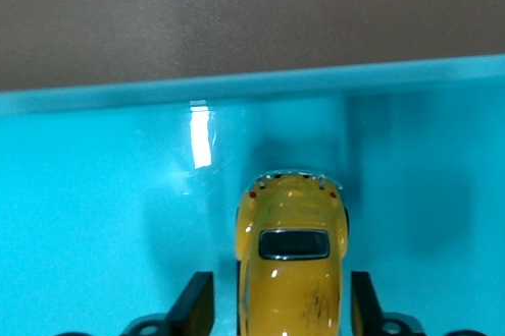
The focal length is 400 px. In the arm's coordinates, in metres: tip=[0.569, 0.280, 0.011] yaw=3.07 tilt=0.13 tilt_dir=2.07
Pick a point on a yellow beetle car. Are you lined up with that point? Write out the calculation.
Yellow beetle car: at (289, 284)
Going straight down, the gripper lands at: (281, 291)
Gap right in the image ≈ 0.004 m
Gap up in the image ≈ 0.016 m
Image right, in the arm's axes = (cos(yaw), sin(yaw)) = (cos(3.07), sin(3.07)) = (-0.997, 0.072)
Image up, in the arm's axes = (-sin(yaw), cos(yaw)) = (-0.072, -0.997)
Move = gap right × image right + gap up × image up = 0.004 × (-0.997, 0.072) + 0.016 × (-0.072, -0.997) = (-0.005, -0.016) m
Target = tip + move = (0.569, 0.280) + (-0.005, -0.016) = (0.564, 0.264) m
Length of the move = √((-0.005)² + (-0.016)²) = 0.017 m
Lined up (within 0.02 m)? 0.017 < 0.02, so yes
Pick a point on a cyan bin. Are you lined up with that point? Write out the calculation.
Cyan bin: at (90, 199)
Going straight down, the gripper lands at: (281, 291)
Gap right in the image ≈ -0.082 m
Gap up in the image ≈ 0.036 m
Image right, in the arm's axes = (cos(yaw), sin(yaw)) = (cos(3.07), sin(3.07)) = (-0.997, 0.072)
Image up, in the arm's axes = (-sin(yaw), cos(yaw)) = (-0.072, -0.997)
Move = gap right × image right + gap up × image up = -0.082 × (-0.997, 0.072) + 0.036 × (-0.072, -0.997) = (0.079, -0.042) m
Target = tip + move = (0.569, 0.280) + (0.079, -0.042) = (0.648, 0.238) m
Length of the move = √(0.079² + (-0.042)²) = 0.089 m
Lined up (within 0.02 m)? 0.089 ≥ 0.02, so no
